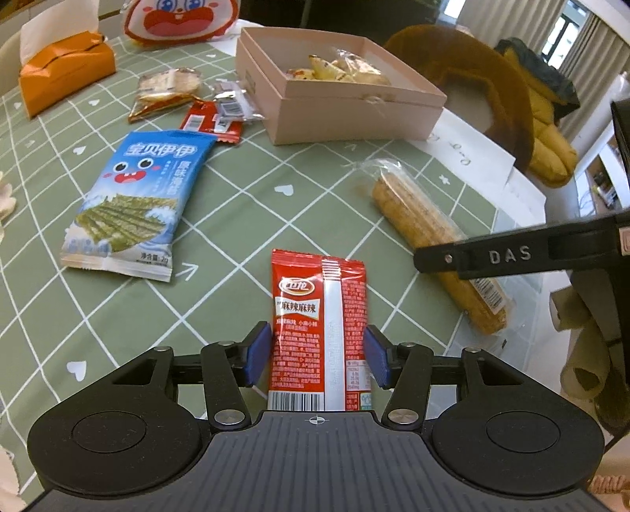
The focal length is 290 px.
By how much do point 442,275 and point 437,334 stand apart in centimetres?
4.5

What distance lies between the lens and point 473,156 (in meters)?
0.341

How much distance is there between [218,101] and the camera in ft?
0.856

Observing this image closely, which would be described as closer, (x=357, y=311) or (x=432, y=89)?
(x=357, y=311)

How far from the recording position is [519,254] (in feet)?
0.365

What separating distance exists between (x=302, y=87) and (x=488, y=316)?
0.748ft

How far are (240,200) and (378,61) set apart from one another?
317 mm

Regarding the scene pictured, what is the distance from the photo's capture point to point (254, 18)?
1.651m

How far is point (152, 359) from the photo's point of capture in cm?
8.2

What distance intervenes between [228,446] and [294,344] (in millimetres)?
98

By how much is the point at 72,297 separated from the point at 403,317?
226mm

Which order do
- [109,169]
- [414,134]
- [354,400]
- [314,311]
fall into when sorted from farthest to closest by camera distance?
[414,134] → [109,169] → [314,311] → [354,400]

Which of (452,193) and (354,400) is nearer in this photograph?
(354,400)

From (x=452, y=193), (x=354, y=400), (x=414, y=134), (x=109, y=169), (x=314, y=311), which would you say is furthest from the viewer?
(x=414, y=134)

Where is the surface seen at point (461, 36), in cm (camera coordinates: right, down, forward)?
(37.8, -58.0, 52.5)

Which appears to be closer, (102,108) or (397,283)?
(397,283)

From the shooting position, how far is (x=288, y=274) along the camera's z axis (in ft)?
0.574

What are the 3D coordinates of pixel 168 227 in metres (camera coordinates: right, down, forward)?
(-0.094, -0.021, 0.172)

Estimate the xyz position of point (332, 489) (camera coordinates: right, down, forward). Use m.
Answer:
(0.003, 0.040, 0.040)

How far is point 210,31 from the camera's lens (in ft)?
1.229

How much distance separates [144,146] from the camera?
208mm

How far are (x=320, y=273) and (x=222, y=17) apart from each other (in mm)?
496

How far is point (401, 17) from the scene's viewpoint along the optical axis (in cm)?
135.2
